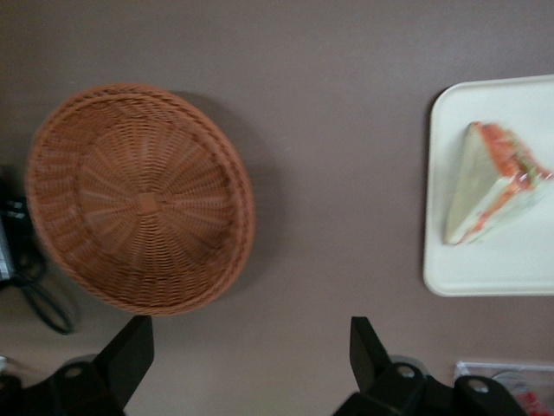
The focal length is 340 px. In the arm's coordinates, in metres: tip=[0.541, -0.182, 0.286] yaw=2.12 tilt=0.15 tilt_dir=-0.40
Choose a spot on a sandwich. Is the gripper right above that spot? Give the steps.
Sandwich: pixel (493, 186)
Going straight down, the gripper lands at: (295, 197)
Error right in the picture ≈ 0.205 m
Error up in the picture ≈ 0.032 m
Picture right, in the arm's axes = (cos(yaw), sin(yaw)) = (cos(2.12), sin(2.12)) = (-0.522, 0.853)
Picture up, in the arm's axes = (-sin(yaw), cos(yaw)) = (-0.853, -0.522)
Move = error right · picture right + error up · picture up = 0.205 · (-0.522, 0.853) + 0.032 · (-0.853, -0.522) = (-0.134, 0.158) m
New position = tip + move = (0.541, -0.182) + (-0.134, 0.158) = (0.407, -0.024) m
Length of the move = √((-0.134)² + 0.158²) = 0.207 m
Lined up (within 0.02 m)? 0.207 ≥ 0.02, so no
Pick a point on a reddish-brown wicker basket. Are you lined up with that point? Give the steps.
Reddish-brown wicker basket: pixel (139, 198)
Going straight down, the gripper lands at: (295, 197)
Error right in the picture ≈ -0.208 m
Error up in the picture ≈ -0.001 m
Picture right, in the arm's axes = (cos(yaw), sin(yaw)) = (cos(2.12), sin(2.12)) = (-0.522, 0.853)
Picture up, in the arm's axes = (-sin(yaw), cos(yaw)) = (-0.853, -0.522)
Move = error right · picture right + error up · picture up = -0.208 · (-0.522, 0.853) + (-0.001) · (-0.853, -0.522) = (0.109, -0.177) m
New position = tip + move = (0.541, -0.182) + (0.109, -0.177) = (0.650, -0.359) m
Length of the move = √(0.109² + (-0.177)²) = 0.208 m
Lined up (within 0.02 m)? 0.208 ≥ 0.02, so no
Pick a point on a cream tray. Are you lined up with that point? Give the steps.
Cream tray: pixel (485, 272)
Going straight down, the gripper lands at: (295, 197)
Error right in the picture ≈ 0.250 m
Error up in the picture ≈ -0.095 m
Picture right, in the arm's axes = (cos(yaw), sin(yaw)) = (cos(2.12), sin(2.12)) = (-0.522, 0.853)
Picture up, in the arm's axes = (-sin(yaw), cos(yaw)) = (-0.853, -0.522)
Move = error right · picture right + error up · picture up = 0.250 · (-0.522, 0.853) + (-0.095) · (-0.853, -0.522) = (-0.049, 0.263) m
New position = tip + move = (0.541, -0.182) + (-0.049, 0.263) = (0.492, 0.081) m
Length of the move = √((-0.049)² + 0.263²) = 0.268 m
Lined up (within 0.02 m)? 0.268 ≥ 0.02, so no
